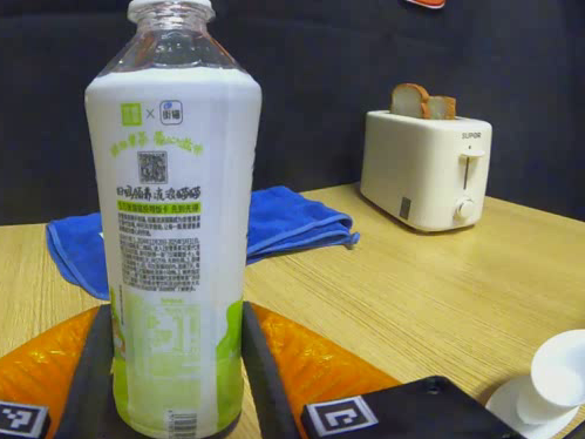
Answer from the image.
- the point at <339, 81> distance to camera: 24.2 in.
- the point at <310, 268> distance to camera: 16.7 in.
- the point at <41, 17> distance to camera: 12.9 in.
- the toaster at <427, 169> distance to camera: 19.5 in.
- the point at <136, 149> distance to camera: 3.7 in.
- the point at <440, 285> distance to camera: 15.4 in.
